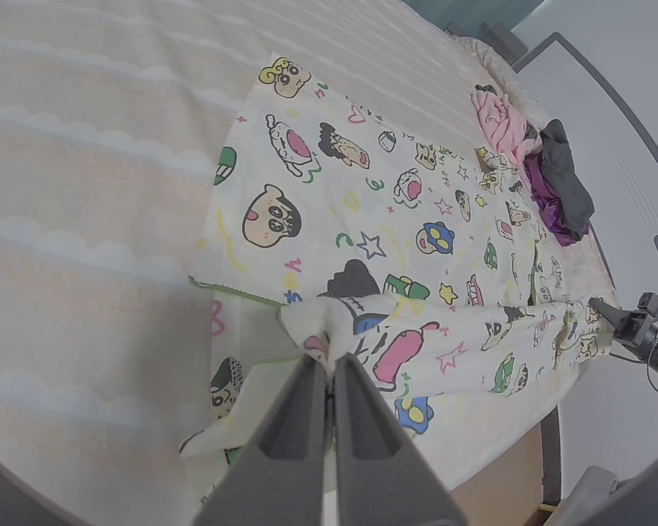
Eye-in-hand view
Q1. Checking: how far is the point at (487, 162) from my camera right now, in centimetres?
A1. About 41.5 centimetres.

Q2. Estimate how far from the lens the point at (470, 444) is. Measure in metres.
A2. It's roughly 0.210 metres from the lens.

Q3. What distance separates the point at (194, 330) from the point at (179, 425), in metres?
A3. Close to 0.050 metres.

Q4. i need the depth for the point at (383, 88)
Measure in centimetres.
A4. The depth is 34.6 centimetres.

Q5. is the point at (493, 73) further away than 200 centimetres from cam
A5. no

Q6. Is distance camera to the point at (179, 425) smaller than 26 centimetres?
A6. yes

